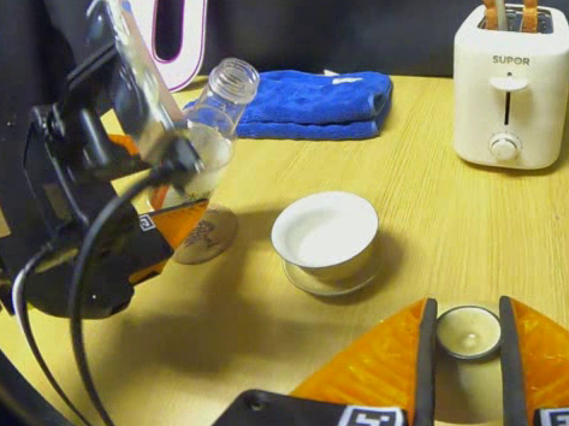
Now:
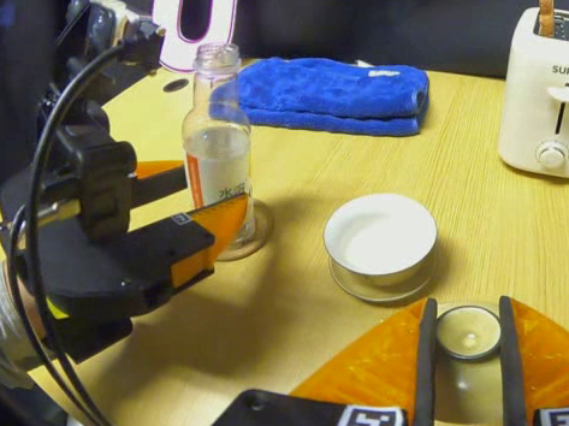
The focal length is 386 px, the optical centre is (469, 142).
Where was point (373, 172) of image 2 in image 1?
[332, 175]
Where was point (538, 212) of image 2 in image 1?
[493, 205]
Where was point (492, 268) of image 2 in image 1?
[444, 262]
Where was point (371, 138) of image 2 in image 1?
[332, 143]
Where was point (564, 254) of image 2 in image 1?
[519, 245]
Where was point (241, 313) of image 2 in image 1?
[211, 314]
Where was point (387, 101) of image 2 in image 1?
[346, 106]
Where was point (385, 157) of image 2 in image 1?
[345, 159]
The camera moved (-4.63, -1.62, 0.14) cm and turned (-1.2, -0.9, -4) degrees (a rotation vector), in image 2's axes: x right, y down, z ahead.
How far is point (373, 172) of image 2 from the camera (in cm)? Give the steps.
Same point in image 1: (332, 175)
Lens distortion: too large to triangulate
Depth by eye: about 45.5 cm
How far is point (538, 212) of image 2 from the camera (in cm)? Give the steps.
Same point in image 1: (493, 205)
Lens distortion: too large to triangulate
Depth by eye: about 40.7 cm
